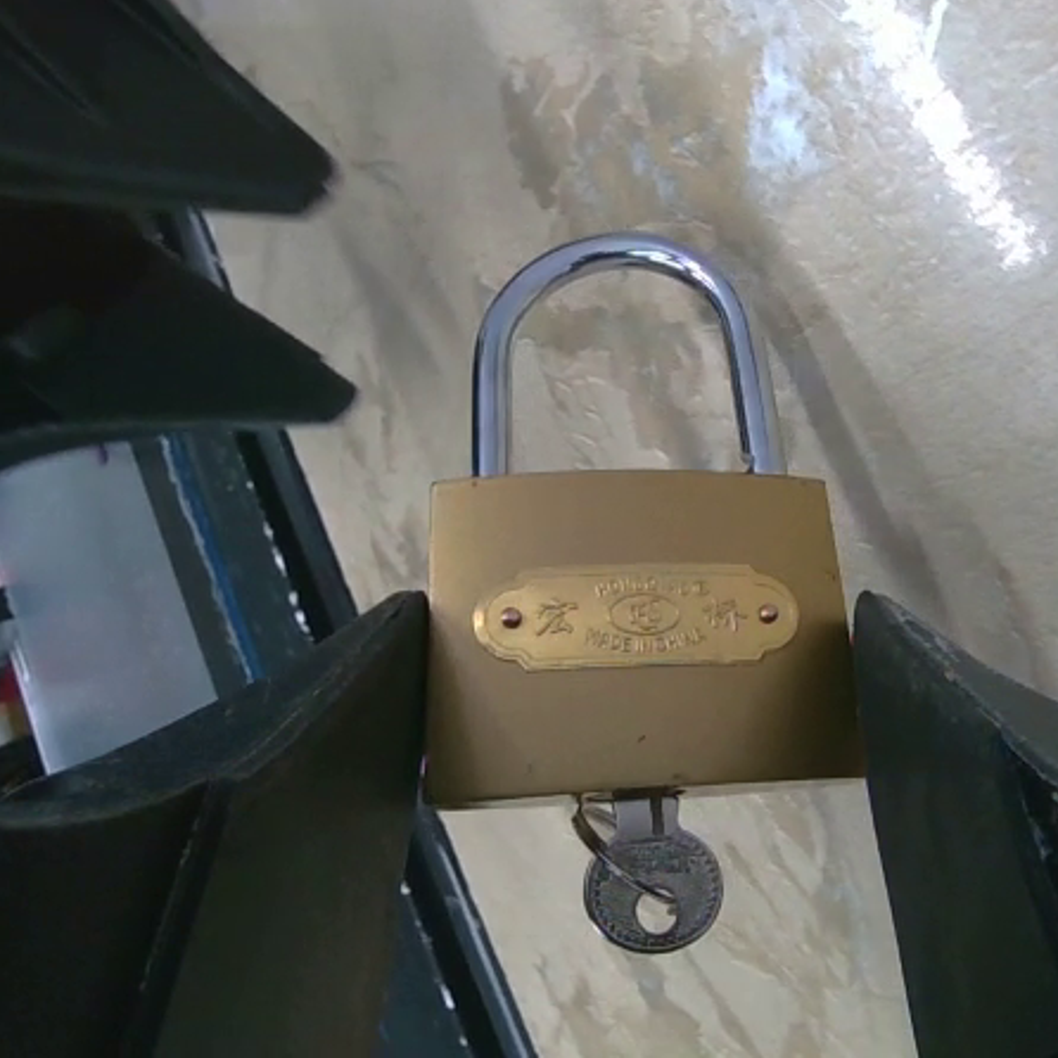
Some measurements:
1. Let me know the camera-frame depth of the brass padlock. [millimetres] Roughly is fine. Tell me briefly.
It's roughly 141 millimetres from the lens.
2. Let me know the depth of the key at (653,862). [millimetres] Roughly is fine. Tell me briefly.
It's roughly 133 millimetres from the lens.
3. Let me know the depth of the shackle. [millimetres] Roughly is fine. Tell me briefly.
It's roughly 161 millimetres from the lens.
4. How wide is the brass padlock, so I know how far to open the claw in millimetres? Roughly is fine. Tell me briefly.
It measures about 62 millimetres.
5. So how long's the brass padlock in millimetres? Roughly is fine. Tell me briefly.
93 millimetres end to end.
